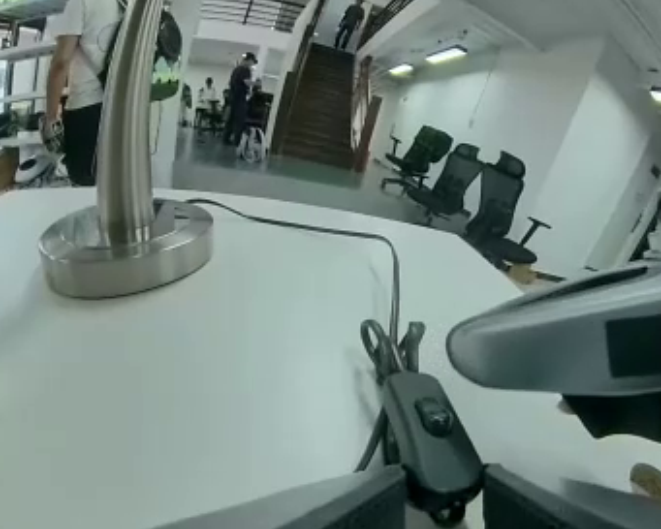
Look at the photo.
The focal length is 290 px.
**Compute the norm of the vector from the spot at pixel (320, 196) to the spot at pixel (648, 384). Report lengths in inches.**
~140.1 in

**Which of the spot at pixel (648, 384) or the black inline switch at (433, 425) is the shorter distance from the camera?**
The spot at pixel (648, 384), by the look of it.

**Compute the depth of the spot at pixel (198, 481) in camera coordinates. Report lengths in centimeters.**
It's 10.4 cm away.

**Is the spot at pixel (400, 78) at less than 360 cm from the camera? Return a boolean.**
False

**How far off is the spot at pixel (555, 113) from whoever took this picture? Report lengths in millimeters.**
It's 2356 mm away.

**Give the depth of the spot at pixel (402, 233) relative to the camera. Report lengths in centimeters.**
Its depth is about 46.2 cm.

